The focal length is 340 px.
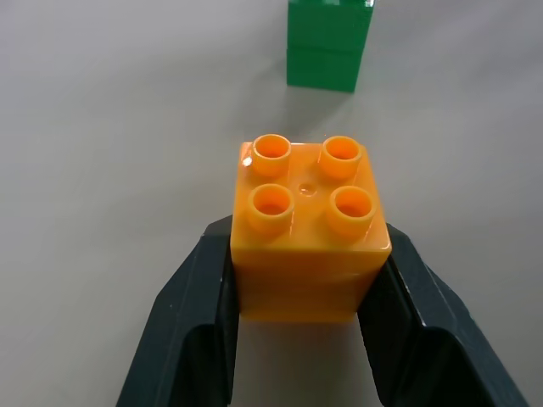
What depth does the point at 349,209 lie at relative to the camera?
7.2 cm

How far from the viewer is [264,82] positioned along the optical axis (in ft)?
0.516

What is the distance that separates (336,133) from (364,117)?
15 mm

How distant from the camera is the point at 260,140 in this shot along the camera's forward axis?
8.2 cm

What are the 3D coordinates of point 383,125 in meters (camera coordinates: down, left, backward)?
(-0.032, -0.045, -0.135)

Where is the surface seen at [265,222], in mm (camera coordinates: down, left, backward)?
(3, 1, -65)

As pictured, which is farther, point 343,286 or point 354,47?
point 354,47

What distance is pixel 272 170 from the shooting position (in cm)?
7.7

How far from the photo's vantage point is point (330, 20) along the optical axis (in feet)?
0.415

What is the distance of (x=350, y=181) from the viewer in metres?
0.077

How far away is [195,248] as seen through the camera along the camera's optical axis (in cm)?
7.3

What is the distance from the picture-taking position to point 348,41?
132mm

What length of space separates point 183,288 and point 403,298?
42 millimetres

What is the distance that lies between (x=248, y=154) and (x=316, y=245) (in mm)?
31

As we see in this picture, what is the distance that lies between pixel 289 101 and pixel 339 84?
23 millimetres

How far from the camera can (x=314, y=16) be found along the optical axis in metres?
0.127

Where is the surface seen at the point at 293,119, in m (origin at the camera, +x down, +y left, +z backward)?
(-0.037, -0.010, -0.143)

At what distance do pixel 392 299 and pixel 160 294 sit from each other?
1.77 inches

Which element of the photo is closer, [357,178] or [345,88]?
[357,178]

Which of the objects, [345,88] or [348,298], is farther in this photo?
[345,88]

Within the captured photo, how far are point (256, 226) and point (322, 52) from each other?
101 mm
